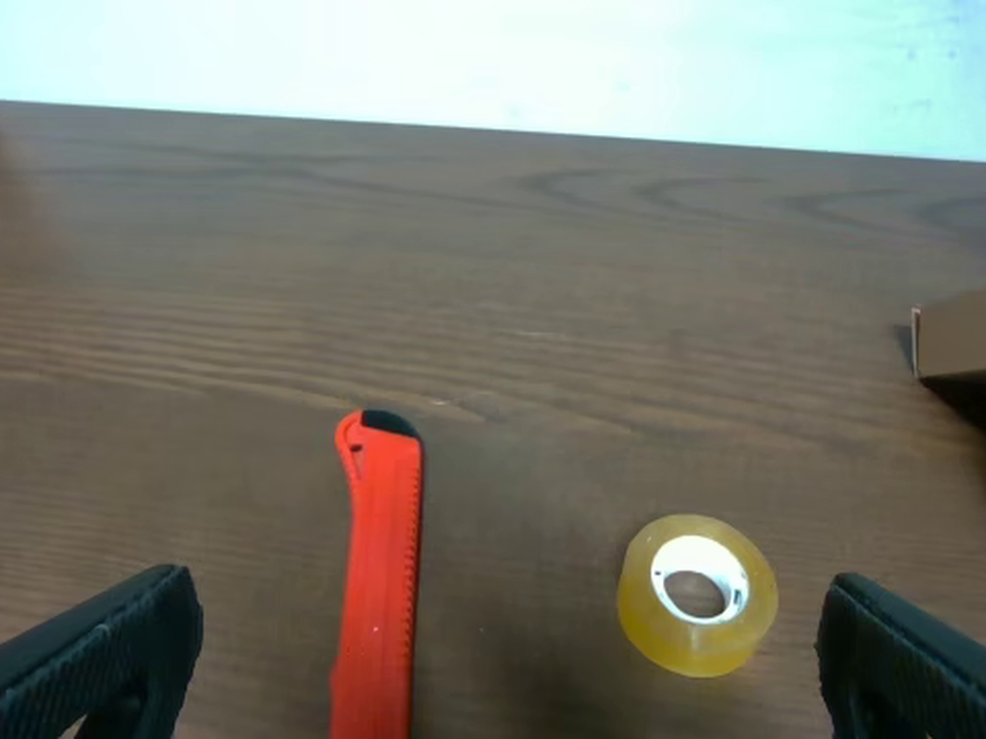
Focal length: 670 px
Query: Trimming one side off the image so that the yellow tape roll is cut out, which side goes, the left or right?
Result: right
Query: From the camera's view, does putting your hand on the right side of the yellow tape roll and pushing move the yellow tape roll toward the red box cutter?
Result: yes
